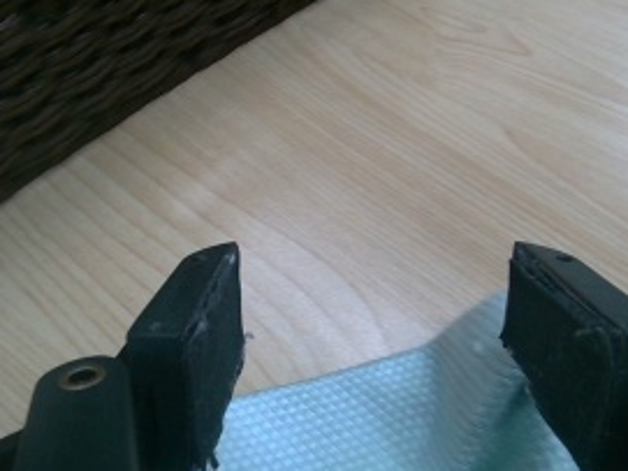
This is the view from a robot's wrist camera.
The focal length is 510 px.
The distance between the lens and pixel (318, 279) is nineteen centimetres.
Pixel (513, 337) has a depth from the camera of ten centimetres.
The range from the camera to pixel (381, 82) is twenty-four centimetres.
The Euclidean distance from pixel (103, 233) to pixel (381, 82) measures fourteen centimetres.
